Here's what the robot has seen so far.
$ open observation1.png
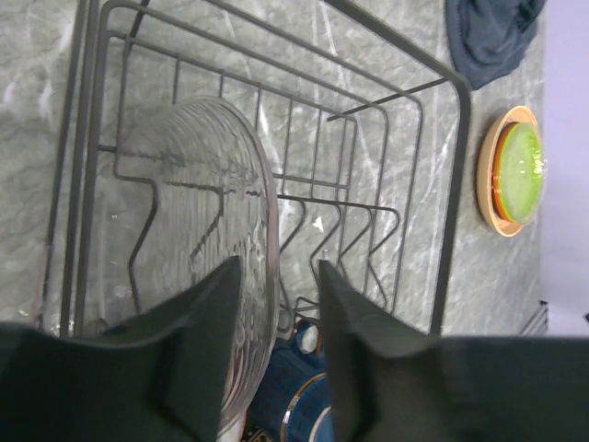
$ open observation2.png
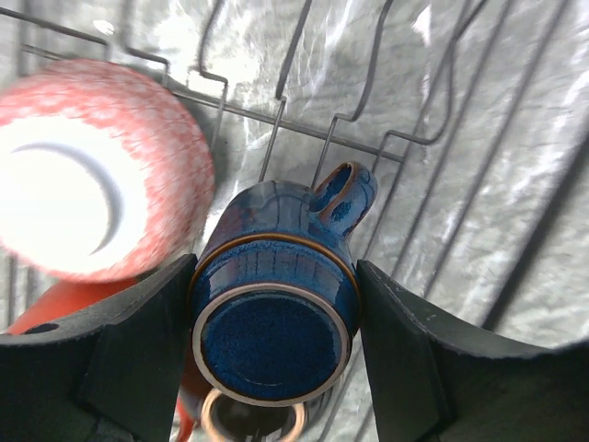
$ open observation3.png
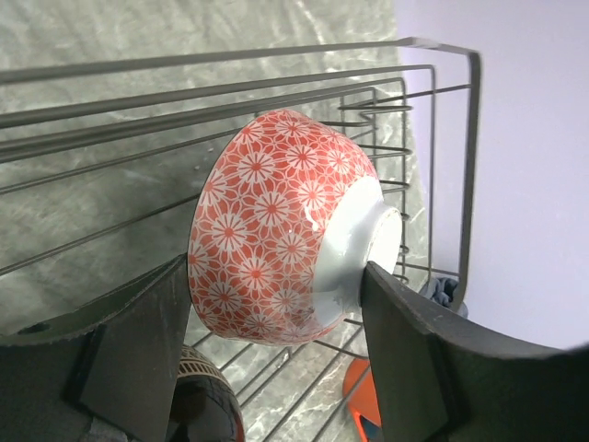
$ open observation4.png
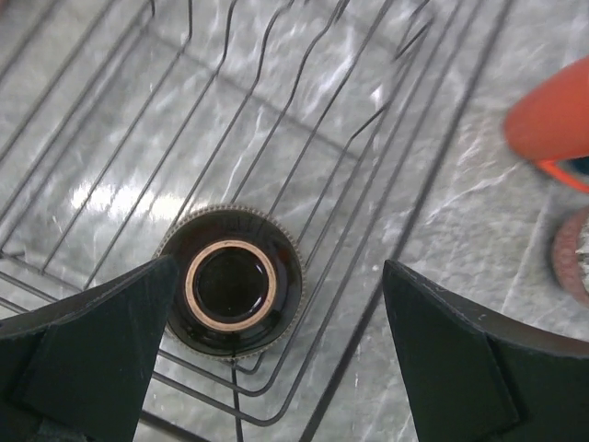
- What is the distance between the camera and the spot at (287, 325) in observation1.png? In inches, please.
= 12.6
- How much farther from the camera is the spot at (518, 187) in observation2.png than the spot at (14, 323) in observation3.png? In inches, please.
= 2.9
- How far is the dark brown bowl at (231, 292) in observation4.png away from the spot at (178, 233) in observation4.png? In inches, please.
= 2.2
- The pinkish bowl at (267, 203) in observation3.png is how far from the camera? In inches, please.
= 5.1
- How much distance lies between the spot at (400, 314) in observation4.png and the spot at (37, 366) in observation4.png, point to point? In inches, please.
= 4.0
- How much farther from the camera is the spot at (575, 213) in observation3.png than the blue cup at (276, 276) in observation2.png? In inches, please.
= 14.7
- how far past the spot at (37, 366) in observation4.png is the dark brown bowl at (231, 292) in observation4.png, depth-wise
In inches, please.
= 5.7
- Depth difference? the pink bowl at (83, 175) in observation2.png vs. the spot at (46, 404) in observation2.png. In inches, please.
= 3.2
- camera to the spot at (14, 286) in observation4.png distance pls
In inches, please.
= 10.3
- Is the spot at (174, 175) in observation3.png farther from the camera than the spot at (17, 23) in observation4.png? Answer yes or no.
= no
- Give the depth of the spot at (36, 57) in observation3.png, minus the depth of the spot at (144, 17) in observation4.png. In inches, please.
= -5.5
